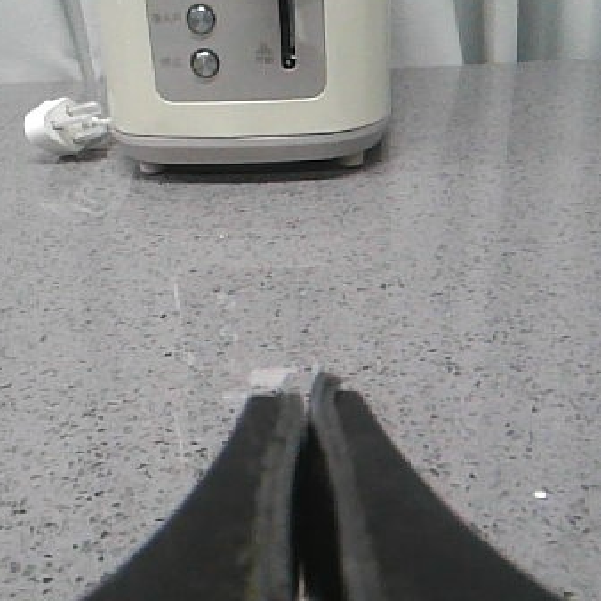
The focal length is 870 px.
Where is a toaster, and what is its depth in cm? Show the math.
Location: (246, 13)
Edge pixels: (100, 16), (388, 16)
Apparent size = 388 - 100 = 288 px
Physical size ≈ 13.9 cm
Depth = focal length · physical size / apparent size = 870 · 13.9 / 288 = 42.0 cm
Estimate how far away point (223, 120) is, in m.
0.426
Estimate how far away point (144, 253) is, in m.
0.374
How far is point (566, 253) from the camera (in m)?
0.355
